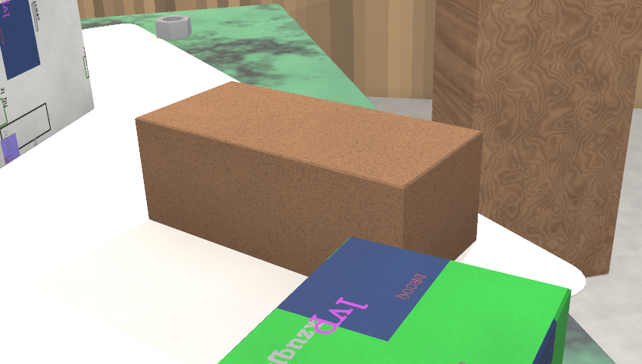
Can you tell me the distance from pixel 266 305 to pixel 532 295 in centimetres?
15.7

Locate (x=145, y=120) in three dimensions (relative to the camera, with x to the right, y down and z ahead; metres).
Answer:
(-0.086, -0.030, 0.371)

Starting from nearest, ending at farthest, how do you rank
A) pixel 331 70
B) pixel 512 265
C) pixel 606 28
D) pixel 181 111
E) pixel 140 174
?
pixel 512 265 < pixel 181 111 < pixel 140 174 < pixel 331 70 < pixel 606 28

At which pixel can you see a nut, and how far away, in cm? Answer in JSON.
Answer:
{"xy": [173, 27], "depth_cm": 75.0}

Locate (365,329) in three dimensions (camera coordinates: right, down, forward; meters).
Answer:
(0.010, 0.034, 0.176)

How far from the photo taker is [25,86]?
48.4 centimetres

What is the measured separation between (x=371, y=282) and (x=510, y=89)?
58.76 inches

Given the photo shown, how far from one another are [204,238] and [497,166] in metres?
1.39

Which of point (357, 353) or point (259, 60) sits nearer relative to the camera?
point (357, 353)

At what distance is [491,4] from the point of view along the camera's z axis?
152.9cm

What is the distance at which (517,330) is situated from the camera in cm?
17.4

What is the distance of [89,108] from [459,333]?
44.5 cm

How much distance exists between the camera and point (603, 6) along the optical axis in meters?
1.59

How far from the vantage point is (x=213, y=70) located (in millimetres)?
651

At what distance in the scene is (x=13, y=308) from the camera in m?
0.33

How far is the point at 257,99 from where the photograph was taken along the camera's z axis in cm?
39.3

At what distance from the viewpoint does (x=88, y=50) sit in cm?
72.6

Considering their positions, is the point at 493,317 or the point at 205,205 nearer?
the point at 493,317
